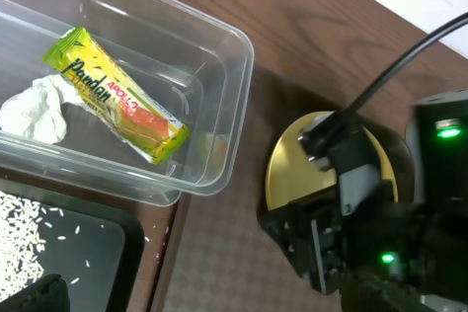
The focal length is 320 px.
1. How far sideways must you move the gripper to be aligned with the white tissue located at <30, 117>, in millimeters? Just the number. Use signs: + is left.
+133
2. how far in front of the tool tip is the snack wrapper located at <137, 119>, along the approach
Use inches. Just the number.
8.6
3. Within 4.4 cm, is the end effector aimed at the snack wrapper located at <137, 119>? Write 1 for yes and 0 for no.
0
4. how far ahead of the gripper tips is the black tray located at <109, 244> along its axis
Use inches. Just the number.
6.3
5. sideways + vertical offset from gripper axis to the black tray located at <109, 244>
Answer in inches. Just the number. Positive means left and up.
(+3.3, -4.3)
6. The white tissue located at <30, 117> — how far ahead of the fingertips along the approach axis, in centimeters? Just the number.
17.0
